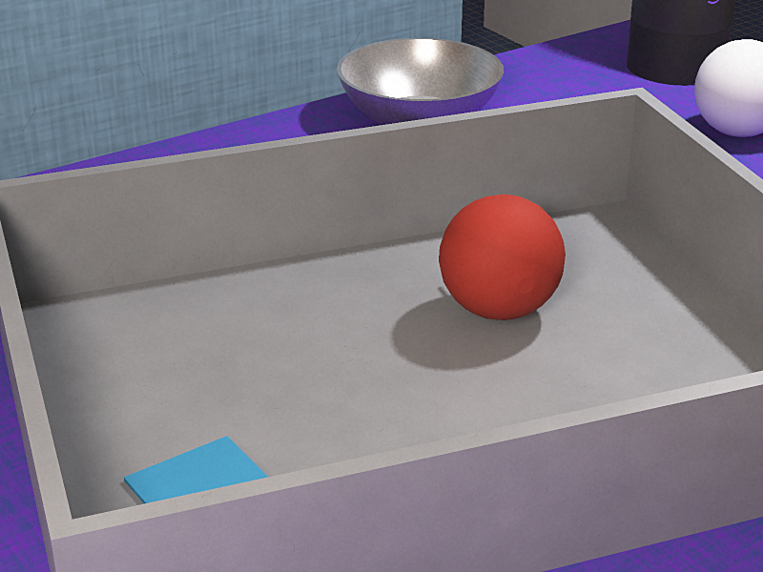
distance camera to the ball at (x=732, y=89): 93 centimetres
depth of the bowl at (x=419, y=78): 103 centimetres
depth order the surface at (x=658, y=1) vs the surface at (x=91, y=454) - farther: the surface at (x=658, y=1)
range to the surface at (x=558, y=472): 57 centimetres
larger camera distance the surface at (x=210, y=178) or the surface at (x=339, y=537): the surface at (x=210, y=178)
